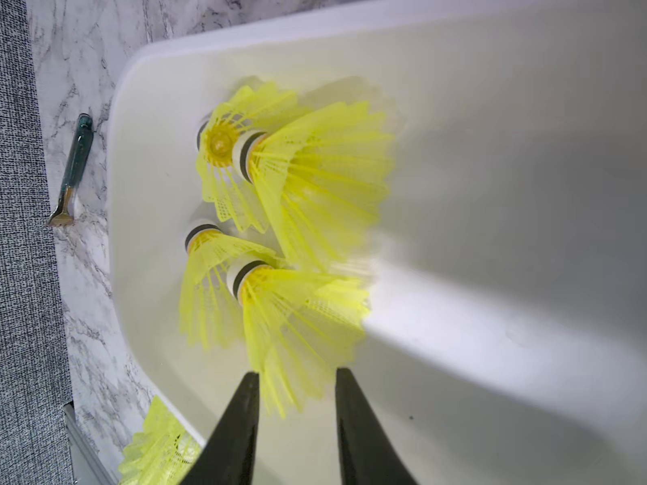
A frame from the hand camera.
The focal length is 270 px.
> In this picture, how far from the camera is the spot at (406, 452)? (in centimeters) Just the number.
14.5
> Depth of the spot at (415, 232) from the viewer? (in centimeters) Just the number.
12.5
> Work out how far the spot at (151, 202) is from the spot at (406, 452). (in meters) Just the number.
0.192
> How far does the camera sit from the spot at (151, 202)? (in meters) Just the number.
0.158
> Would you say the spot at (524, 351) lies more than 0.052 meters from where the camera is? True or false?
true
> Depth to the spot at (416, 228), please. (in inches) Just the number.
4.9
